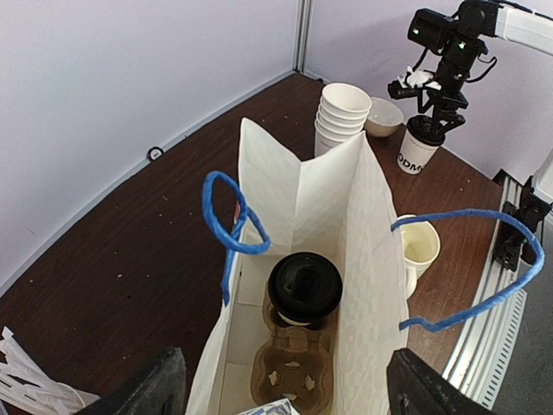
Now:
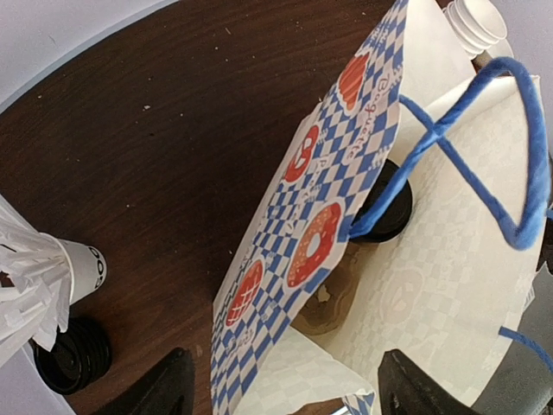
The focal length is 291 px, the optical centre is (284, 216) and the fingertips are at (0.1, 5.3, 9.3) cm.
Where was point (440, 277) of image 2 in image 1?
[363, 317]
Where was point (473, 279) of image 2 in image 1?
[378, 304]
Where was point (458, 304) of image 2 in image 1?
[377, 328]
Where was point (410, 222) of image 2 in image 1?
[342, 289]
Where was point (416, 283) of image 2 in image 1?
[353, 332]
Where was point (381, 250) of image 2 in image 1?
[332, 322]
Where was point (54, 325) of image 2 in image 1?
out of view
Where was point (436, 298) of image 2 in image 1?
[366, 333]
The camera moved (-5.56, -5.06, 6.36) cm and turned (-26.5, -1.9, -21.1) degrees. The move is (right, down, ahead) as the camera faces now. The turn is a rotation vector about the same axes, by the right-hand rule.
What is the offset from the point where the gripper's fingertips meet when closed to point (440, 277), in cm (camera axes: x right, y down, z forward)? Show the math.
In image 1: (363, 317)
Lens distortion: too large to triangulate
Depth by eye ~ 19.5 cm
Right of the camera ~ 11.8 cm
Down from the camera ~ 4.6 cm
From the fingertips = (right, down, depth) - fingertips = (11.8, 4.6, 19.5) - (0.1, 5.3, 9.3) = (11.7, -0.7, 10.2) cm
Between the fingers? no
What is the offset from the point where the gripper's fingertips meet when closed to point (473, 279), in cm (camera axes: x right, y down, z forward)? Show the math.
In image 1: (378, 304)
Lens distortion: too large to triangulate
Depth by eye ~ 16.2 cm
Right of the camera ~ 12.5 cm
Down from the camera ~ 4.2 cm
From the fingertips = (right, down, depth) - fingertips = (12.5, 4.2, 16.2) - (0.1, 5.3, 9.3) = (12.4, -1.1, 6.9) cm
Between the fingers? no
